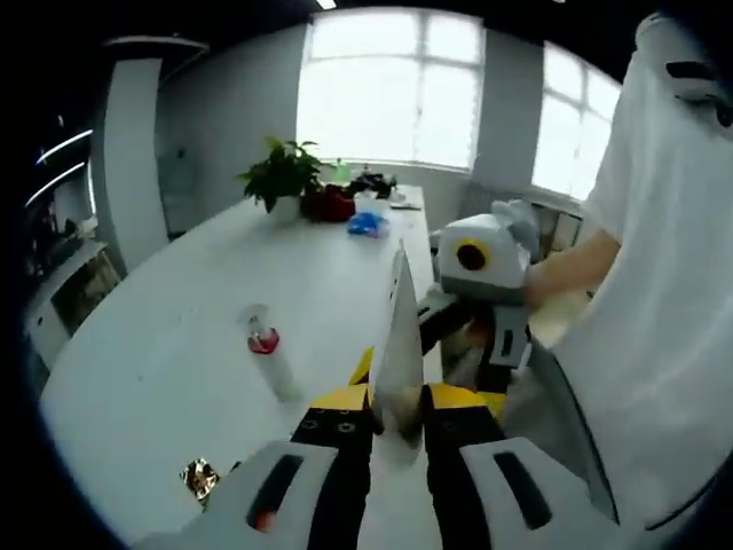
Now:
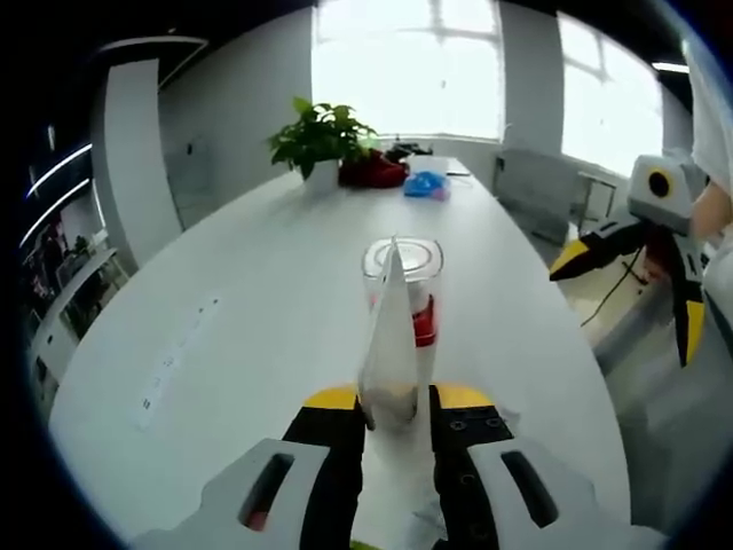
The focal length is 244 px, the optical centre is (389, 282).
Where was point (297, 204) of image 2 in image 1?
[263, 230]
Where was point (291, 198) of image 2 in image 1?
[259, 224]
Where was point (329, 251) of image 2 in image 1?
[272, 282]
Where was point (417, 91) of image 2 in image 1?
[394, 118]
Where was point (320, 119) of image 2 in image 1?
[286, 156]
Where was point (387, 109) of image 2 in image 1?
[364, 134]
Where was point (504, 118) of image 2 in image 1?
[476, 148]
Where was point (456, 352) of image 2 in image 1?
[329, 365]
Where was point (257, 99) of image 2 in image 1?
[246, 112]
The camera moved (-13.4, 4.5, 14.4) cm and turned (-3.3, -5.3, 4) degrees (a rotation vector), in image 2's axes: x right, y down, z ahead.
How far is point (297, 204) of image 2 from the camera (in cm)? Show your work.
In image 1: (263, 230)
Lens distortion: too large to triangulate
Estimated depth ~ 75.8 cm
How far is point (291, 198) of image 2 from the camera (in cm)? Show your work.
In image 1: (259, 224)
Lens distortion: too large to triangulate
Estimated depth ~ 82.8 cm
